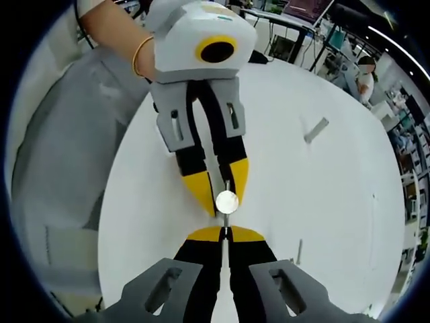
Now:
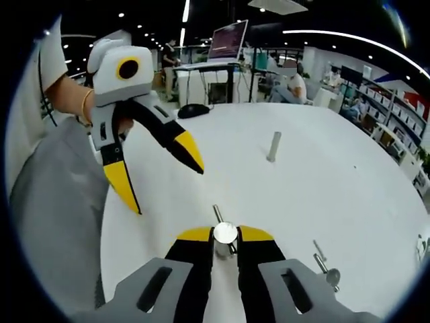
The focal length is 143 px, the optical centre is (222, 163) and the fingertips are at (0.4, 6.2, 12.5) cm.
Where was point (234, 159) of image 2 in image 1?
[273, 123]
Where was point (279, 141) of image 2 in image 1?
[323, 128]
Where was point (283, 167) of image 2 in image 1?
[314, 156]
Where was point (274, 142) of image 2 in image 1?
[318, 127]
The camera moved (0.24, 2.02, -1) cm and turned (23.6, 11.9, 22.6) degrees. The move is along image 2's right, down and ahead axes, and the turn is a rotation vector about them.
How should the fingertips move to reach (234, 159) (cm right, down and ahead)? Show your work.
In image 1: (273, 123)
Lens distortion: too large to triangulate
Estimated depth ≈ 28.1 cm
Right of the camera ≈ 2.5 cm
Down from the camera ≈ -0.9 cm
From the fingertips = (right, down, depth) − fingertips = (2.5, -0.9, 28.1) − (0.4, 6.2, 12.5) = (2.1, -7.1, 15.6) cm
Between the fingers? no
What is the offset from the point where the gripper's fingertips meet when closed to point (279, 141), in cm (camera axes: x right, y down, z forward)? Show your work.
In image 1: (323, 128)
Lens distortion: too large to triangulate
Estimated depth ≈ 25.1 cm
Right of the camera ≈ 10.7 cm
Down from the camera ≈ -4.3 cm
From the fingertips = (right, down, depth) − fingertips = (10.7, -4.3, 25.1) − (0.4, 6.2, 12.5) = (10.3, -10.5, 12.6) cm
Between the fingers? no
